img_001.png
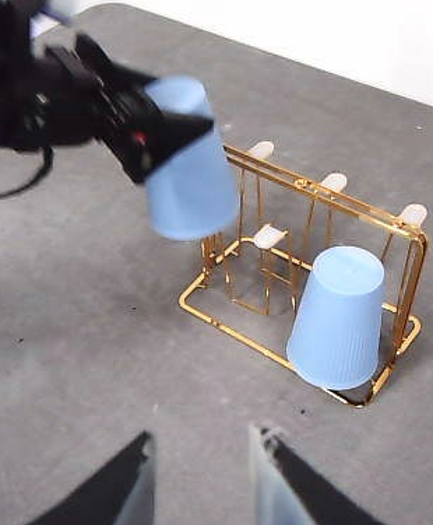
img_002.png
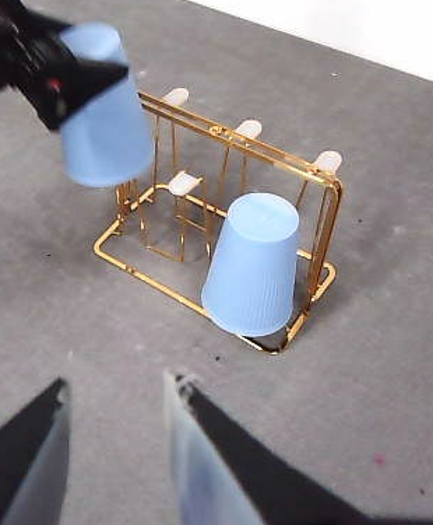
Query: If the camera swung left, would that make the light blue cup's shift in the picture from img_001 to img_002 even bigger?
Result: No
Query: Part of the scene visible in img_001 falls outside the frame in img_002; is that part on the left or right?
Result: Left
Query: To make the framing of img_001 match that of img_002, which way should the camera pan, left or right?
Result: Right
